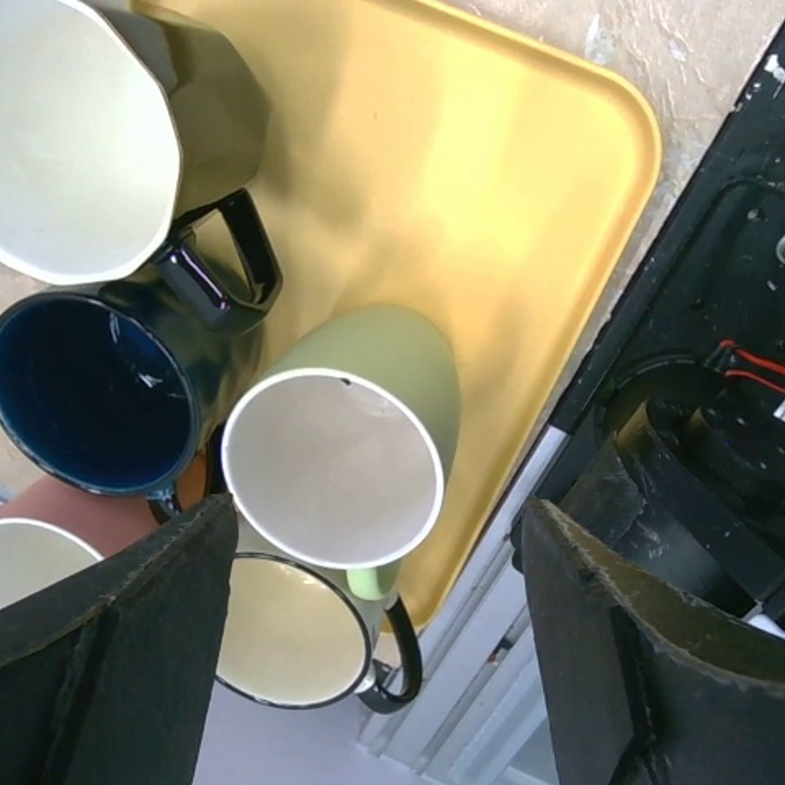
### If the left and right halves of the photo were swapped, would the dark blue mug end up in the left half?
no

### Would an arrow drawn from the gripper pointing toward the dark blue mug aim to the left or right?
left

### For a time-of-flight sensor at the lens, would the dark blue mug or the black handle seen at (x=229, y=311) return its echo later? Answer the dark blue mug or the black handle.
the dark blue mug

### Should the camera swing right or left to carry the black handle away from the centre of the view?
right

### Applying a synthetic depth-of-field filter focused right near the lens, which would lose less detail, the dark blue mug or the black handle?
the black handle

